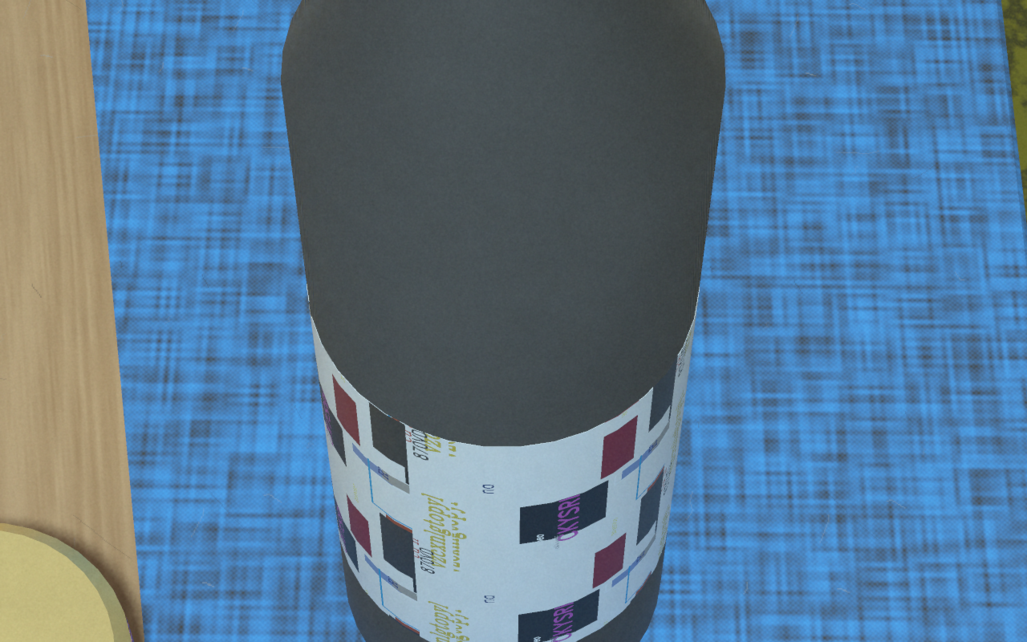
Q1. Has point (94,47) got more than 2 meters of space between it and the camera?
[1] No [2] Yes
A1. [1]

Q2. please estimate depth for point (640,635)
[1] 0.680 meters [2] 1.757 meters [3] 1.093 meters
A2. [1]

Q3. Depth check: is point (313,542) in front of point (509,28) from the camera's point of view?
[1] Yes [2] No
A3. [2]

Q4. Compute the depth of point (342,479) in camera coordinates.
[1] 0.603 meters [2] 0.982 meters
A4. [1]

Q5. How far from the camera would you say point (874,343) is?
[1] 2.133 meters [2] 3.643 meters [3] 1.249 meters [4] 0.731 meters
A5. [4]

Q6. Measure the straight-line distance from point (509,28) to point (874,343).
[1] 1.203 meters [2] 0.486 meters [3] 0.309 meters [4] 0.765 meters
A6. [3]

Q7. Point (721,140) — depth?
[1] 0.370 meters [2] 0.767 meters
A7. [2]

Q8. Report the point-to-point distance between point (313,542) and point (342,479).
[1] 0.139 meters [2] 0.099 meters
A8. [2]

